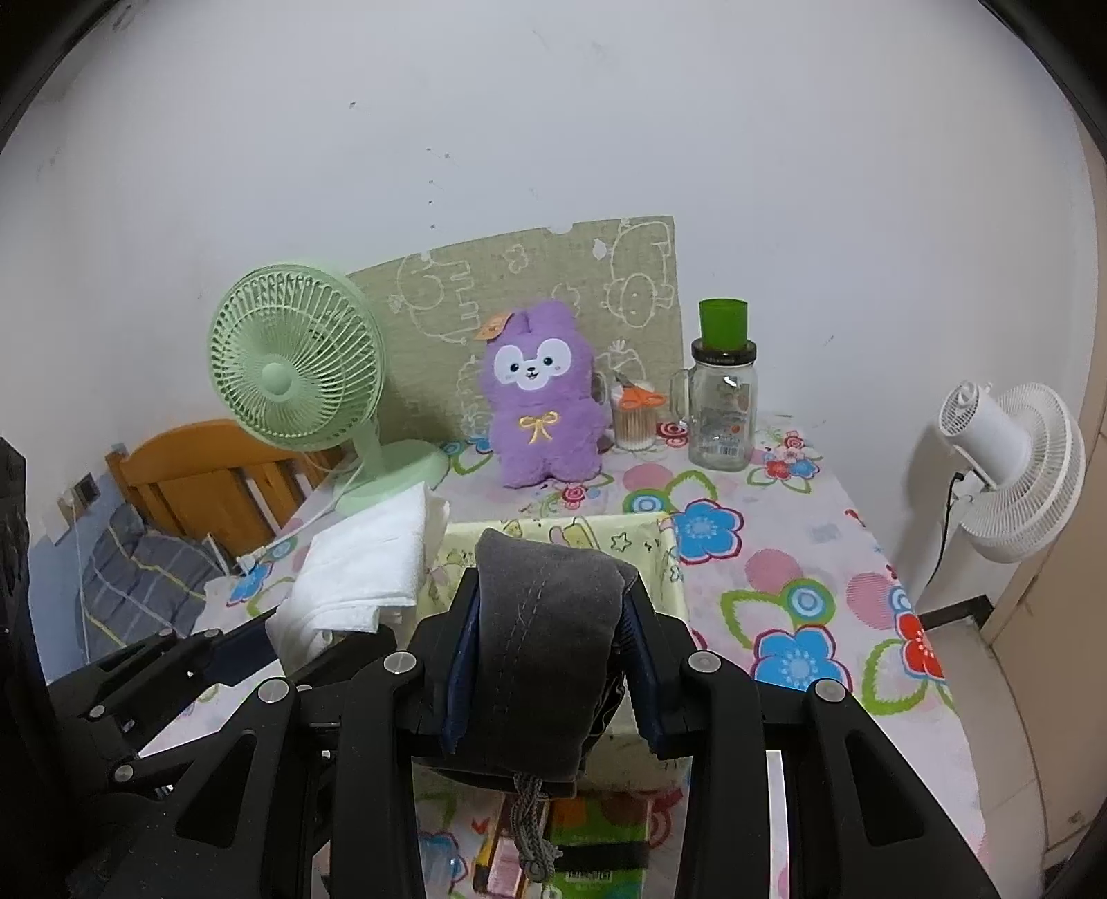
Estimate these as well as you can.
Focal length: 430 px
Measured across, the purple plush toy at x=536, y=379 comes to 117 mm.
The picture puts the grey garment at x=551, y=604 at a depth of 95 mm.
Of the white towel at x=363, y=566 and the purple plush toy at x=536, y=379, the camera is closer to the white towel.
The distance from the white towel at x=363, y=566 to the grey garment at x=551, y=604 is 69 mm.
